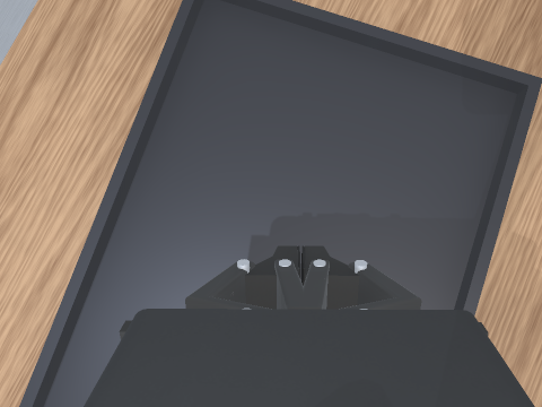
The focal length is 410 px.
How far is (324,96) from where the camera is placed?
23.1cm

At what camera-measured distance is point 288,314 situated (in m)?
0.112

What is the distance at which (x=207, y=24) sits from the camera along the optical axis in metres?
0.241

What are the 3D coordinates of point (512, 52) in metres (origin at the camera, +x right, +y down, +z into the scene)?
(0.140, -0.087, 0.229)

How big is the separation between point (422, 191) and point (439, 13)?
0.108 metres

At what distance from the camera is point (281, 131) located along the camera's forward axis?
23.0cm

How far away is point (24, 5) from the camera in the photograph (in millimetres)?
988

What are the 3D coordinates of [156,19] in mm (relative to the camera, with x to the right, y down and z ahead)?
(-68, -109, 247)

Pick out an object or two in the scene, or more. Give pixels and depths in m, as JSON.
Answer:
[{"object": "tray", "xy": [291, 169], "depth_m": 0.227}]

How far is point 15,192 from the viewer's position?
24.0 cm

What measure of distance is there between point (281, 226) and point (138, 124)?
9.5 cm

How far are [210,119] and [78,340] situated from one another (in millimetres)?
140

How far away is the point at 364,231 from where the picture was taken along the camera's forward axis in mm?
220

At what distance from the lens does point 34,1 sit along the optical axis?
987 mm
